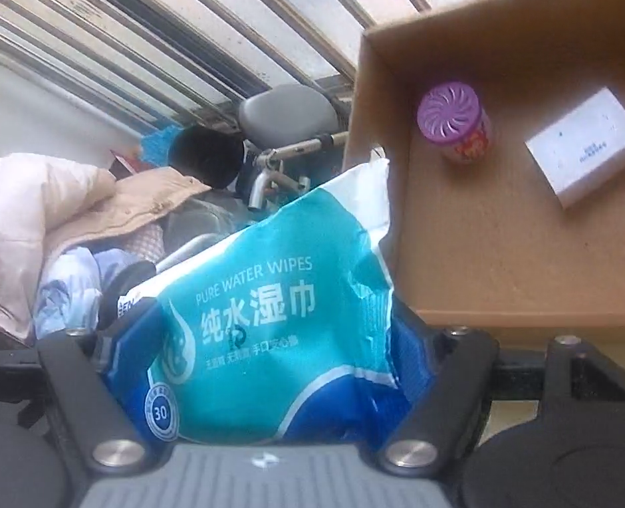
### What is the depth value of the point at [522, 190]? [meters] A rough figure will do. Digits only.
0.45

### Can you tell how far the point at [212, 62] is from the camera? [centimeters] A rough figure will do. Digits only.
120

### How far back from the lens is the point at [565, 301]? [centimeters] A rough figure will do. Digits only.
39

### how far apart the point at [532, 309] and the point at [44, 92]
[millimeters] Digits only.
1763

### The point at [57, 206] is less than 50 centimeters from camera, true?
no

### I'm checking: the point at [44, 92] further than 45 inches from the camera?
yes

